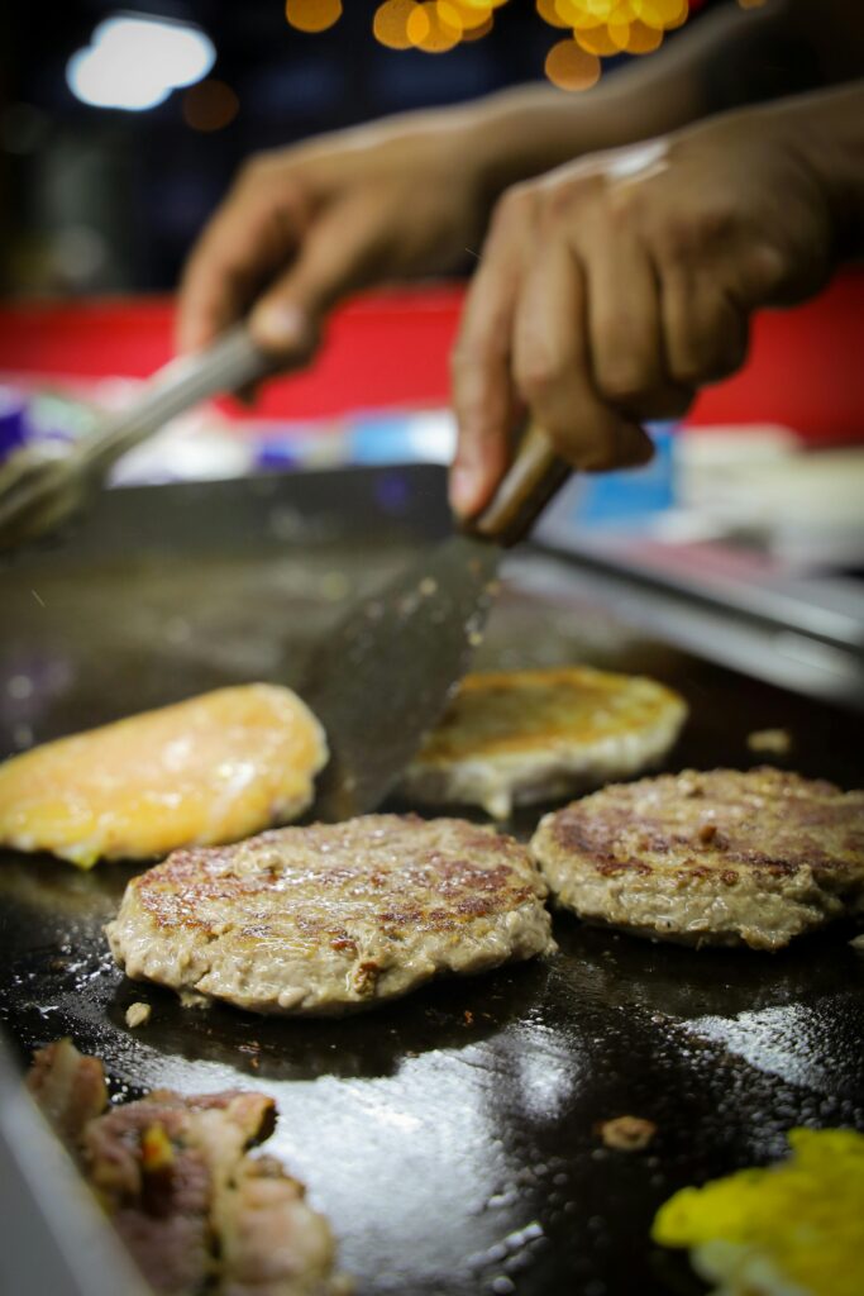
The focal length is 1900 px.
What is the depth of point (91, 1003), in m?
0.452
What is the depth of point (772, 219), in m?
0.521
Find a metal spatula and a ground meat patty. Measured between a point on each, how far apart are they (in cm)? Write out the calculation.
Metal spatula: at (418, 644), depth ≈ 57.4 cm
Ground meat patty: at (332, 913), depth ≈ 45.6 cm
Offset across the image ≈ 6.8 cm
Depth offset = 57.4 - 45.6 = 11.8 cm
Straight-line distance = sqrt(offset across the image^2 + depth offset^2) = sqrt(6.8^2 + 11.8^2) = 13.6 cm
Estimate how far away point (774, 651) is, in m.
0.668
